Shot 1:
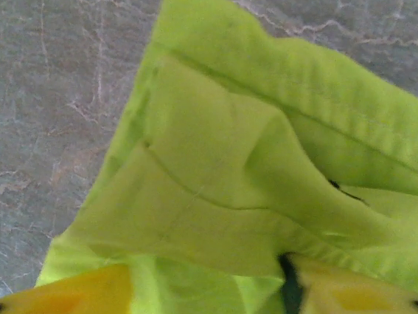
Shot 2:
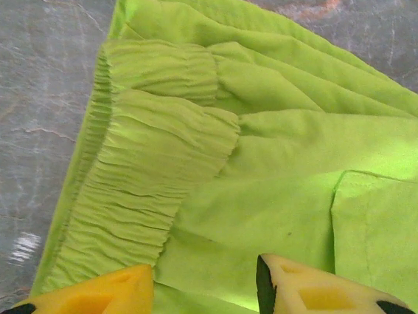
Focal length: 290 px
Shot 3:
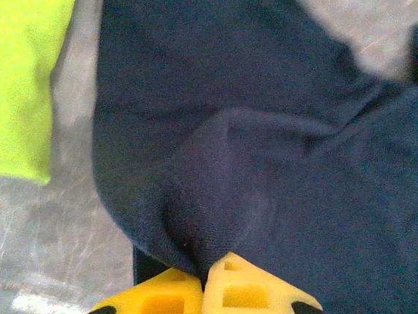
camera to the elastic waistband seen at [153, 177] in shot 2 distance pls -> approximately 6 in
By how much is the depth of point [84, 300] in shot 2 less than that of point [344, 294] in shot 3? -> 9 in
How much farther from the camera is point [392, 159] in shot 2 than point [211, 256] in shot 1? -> 3 in
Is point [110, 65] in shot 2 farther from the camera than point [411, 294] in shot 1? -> yes
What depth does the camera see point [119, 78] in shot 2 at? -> approximately 6 in
